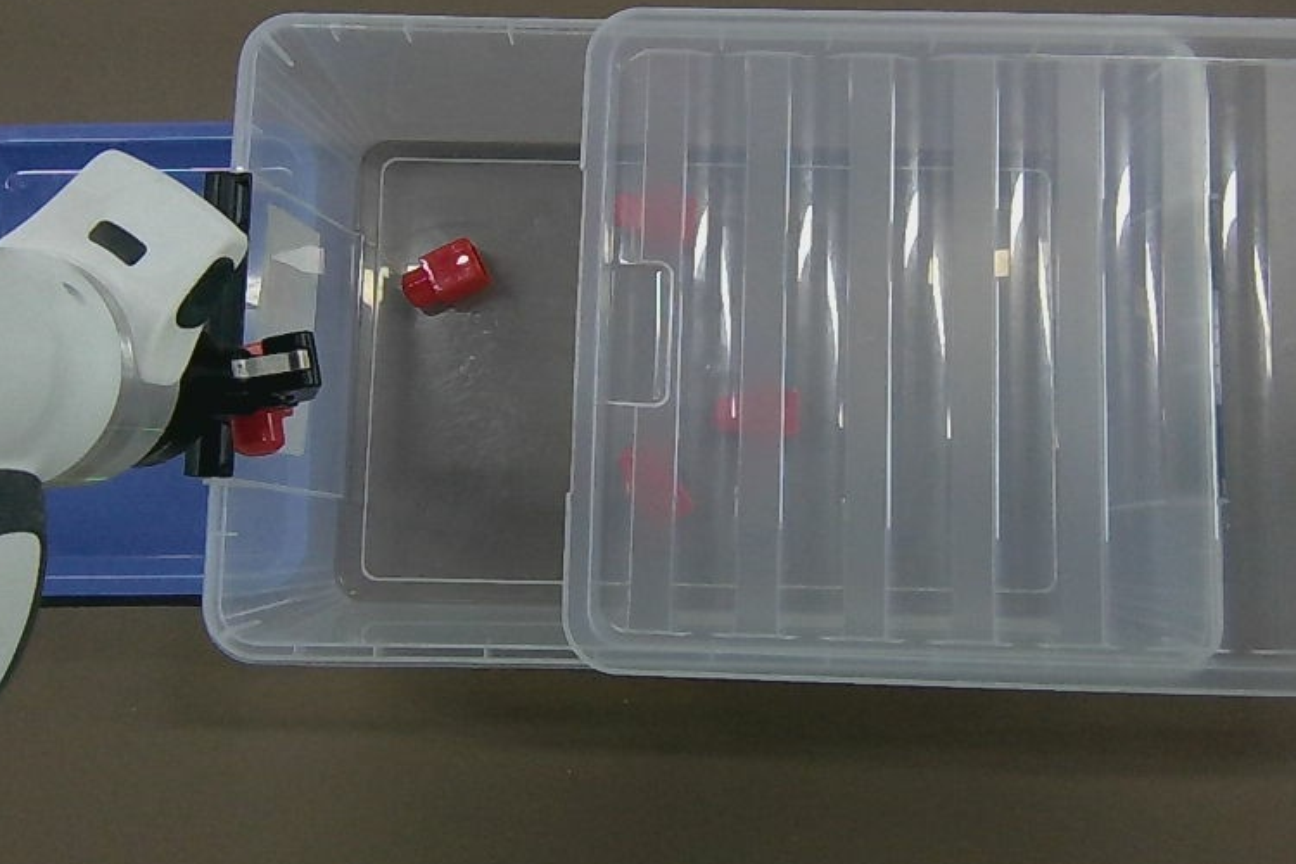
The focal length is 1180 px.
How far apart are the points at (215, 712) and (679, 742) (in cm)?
32.6
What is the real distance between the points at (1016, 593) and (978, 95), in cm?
29.1
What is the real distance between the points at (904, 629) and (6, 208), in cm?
70.6
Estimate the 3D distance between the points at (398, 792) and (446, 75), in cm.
51.9
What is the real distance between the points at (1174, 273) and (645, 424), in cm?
32.0
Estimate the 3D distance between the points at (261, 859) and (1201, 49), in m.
0.802
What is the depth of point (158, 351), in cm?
43.8
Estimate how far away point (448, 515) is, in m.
0.843
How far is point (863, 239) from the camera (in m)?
0.693
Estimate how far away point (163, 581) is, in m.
0.812
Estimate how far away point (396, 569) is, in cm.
84.3
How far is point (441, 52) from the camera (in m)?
0.882
